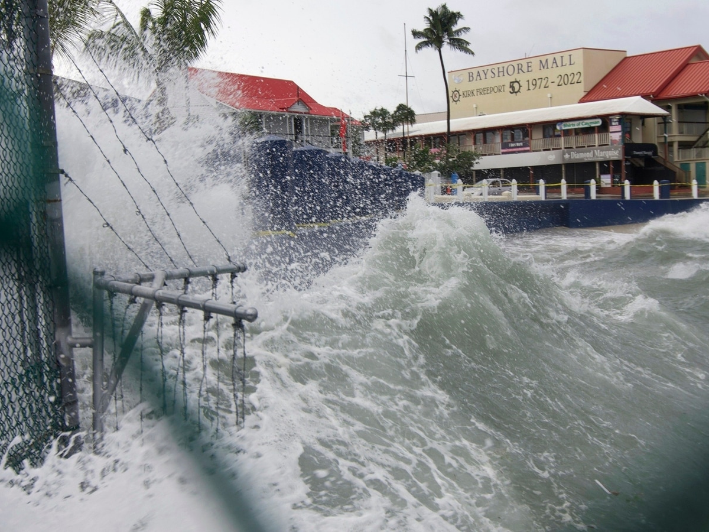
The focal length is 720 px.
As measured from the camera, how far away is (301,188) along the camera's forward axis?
13325mm

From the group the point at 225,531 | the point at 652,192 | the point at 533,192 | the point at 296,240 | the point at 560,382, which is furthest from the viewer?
the point at 533,192

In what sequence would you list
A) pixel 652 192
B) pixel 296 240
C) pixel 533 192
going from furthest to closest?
pixel 533 192
pixel 652 192
pixel 296 240

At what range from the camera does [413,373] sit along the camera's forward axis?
465cm

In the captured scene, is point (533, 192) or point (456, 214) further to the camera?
point (533, 192)

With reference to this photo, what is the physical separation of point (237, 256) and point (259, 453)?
14.2 ft

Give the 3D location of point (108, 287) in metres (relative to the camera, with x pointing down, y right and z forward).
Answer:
(0.09, -1.05, 3.13)

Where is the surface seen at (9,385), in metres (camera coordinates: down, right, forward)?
(0.52, -1.51, 3.24)

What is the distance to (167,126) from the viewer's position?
29.7 feet

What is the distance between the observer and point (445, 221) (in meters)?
7.77

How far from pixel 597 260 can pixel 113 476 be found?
36.2 feet

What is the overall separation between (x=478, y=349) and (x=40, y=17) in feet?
11.7

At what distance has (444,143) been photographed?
33.8 metres

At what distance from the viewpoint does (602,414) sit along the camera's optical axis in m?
4.58

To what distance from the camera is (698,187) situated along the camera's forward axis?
854 inches

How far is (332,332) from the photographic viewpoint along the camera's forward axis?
16.2 feet

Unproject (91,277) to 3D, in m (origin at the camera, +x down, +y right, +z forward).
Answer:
(0.06, -1.36, 3.80)

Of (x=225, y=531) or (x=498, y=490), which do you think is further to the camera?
(x=498, y=490)

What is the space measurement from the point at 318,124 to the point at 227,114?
26.0 ft

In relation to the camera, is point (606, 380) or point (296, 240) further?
point (296, 240)

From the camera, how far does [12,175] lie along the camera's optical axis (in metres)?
3.23

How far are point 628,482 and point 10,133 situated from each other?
345 cm

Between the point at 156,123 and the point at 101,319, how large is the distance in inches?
243
